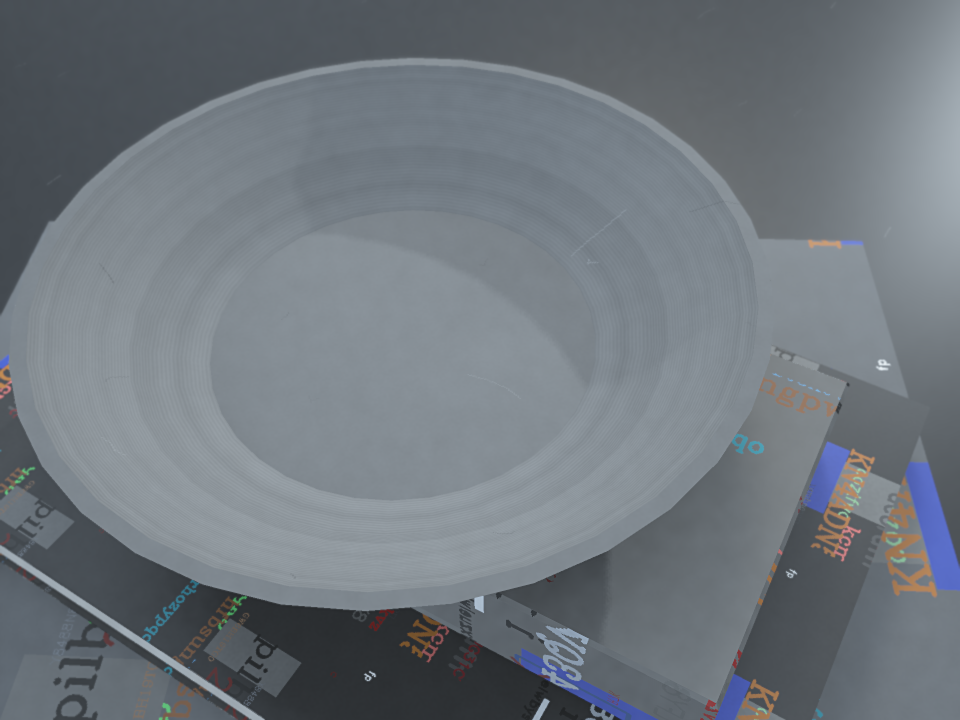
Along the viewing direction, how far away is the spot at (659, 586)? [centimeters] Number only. 17
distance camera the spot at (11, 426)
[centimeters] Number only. 23
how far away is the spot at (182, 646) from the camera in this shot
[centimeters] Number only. 19
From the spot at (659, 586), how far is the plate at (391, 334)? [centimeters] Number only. 8
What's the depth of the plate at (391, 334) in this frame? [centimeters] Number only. 20
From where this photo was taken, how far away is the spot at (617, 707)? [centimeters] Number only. 18
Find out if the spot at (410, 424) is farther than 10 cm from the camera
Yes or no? Yes.
